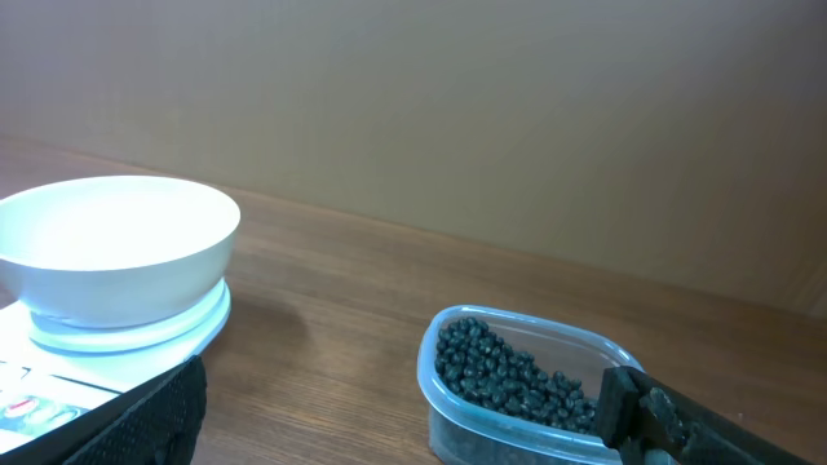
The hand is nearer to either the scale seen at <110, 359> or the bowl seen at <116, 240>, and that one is the scale.
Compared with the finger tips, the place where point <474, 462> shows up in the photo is lower.
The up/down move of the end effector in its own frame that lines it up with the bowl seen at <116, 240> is 0.092 m down.
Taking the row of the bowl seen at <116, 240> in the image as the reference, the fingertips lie below it.
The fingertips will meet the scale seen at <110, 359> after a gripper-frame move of 0.211 m to the left, 0.132 m down and 0.155 m forward.
